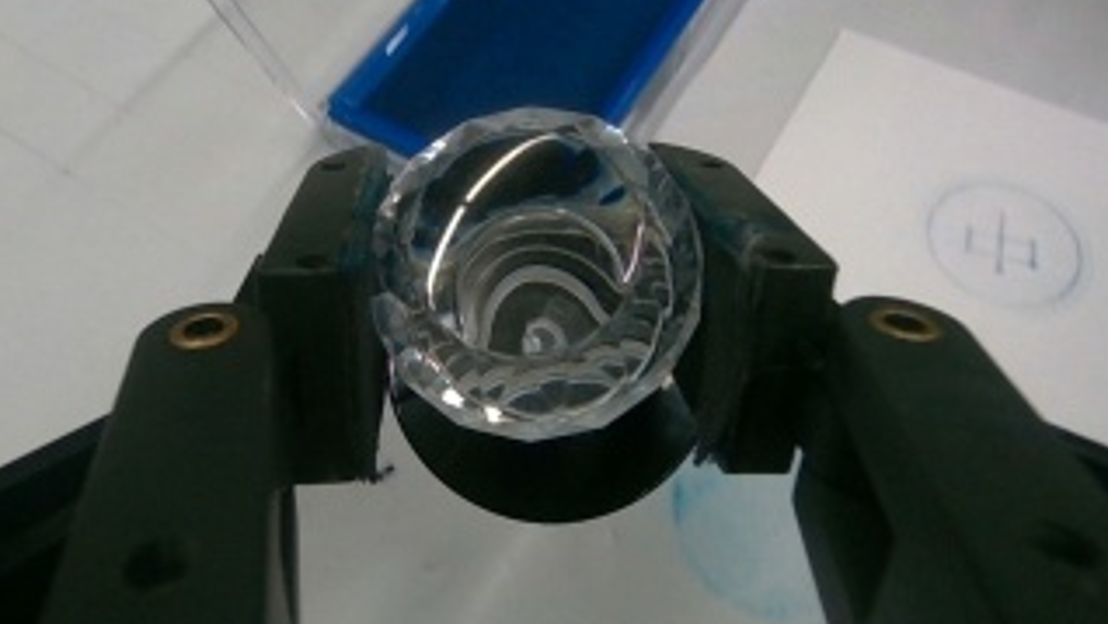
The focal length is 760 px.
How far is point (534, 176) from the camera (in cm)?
9.9
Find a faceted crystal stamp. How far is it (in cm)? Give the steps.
Location: (534, 291)
Endpoints: (538, 109), (538, 440)
Apparent span = 440 - 109 = 331 px
Actual span ≈ 4.2 cm
Distance from the camera = focal length · actual span / apparent span = 760 · 4.2 / 331 = 9.6 cm
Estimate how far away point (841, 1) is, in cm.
25.4
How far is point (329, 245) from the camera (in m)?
0.086
